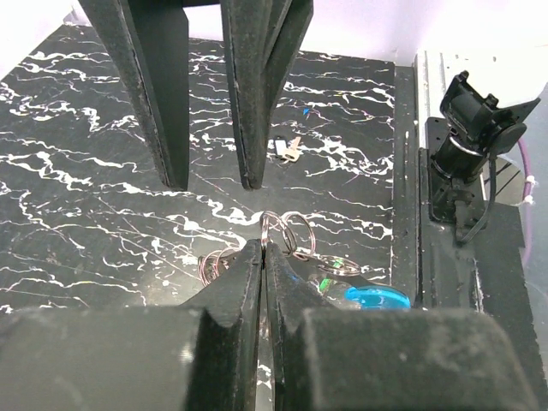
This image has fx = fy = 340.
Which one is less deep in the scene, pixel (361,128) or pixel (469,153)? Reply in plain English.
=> Pixel (469,153) is nearer.
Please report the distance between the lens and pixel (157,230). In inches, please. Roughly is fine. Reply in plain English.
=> I'd say 17 in.
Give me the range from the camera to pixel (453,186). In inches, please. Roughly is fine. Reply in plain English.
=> It's roughly 18 in from the lens.
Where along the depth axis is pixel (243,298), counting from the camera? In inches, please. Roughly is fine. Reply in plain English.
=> Close to 3 in.
